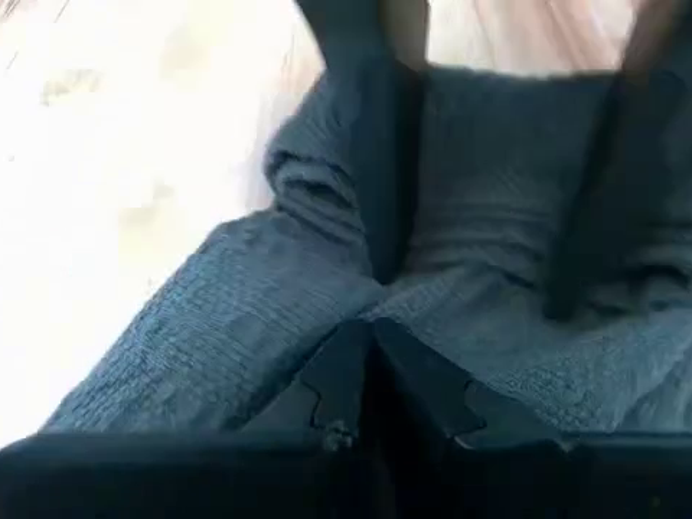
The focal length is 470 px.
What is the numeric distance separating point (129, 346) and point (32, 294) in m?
0.047

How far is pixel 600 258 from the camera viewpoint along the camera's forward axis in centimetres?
11.4

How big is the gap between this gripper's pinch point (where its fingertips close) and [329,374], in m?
0.036

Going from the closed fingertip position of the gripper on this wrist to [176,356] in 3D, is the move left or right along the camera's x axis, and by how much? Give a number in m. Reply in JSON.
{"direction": "left", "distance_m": 0.047}

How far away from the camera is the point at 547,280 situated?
4.73 inches

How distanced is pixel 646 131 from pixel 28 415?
16.2cm

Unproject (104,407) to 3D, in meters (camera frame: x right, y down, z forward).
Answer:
(-0.057, 0.035, 0.106)

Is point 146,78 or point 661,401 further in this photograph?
point 146,78

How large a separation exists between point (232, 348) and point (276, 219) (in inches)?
1.65

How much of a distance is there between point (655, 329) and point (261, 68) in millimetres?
157

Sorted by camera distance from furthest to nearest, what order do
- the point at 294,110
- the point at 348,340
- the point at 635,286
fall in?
the point at 294,110 > the point at 635,286 > the point at 348,340

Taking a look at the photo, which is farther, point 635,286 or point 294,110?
point 294,110

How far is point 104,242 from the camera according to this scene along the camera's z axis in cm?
14.4

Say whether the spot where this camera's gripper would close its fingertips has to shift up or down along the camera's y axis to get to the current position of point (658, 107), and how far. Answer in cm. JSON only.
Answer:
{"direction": "up", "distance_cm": 5.2}

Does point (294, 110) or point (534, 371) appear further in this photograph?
point (294, 110)

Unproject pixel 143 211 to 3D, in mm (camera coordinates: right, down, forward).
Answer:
(-66, -16, 149)

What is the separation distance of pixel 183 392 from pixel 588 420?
0.297 ft

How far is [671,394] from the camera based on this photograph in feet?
0.347

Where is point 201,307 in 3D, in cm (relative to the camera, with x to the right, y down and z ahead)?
(-3.7, 1.2, 11.8)

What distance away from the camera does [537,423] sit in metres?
0.062

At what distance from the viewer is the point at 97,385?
0.110 meters

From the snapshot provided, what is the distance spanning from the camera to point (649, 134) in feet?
0.332

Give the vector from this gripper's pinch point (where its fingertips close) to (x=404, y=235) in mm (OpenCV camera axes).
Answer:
(9, -26, 16)

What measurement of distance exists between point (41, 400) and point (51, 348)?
0.58 inches

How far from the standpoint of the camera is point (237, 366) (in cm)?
11.0

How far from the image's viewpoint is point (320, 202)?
0.449ft

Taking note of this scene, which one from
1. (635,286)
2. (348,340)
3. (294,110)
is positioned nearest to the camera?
(348,340)
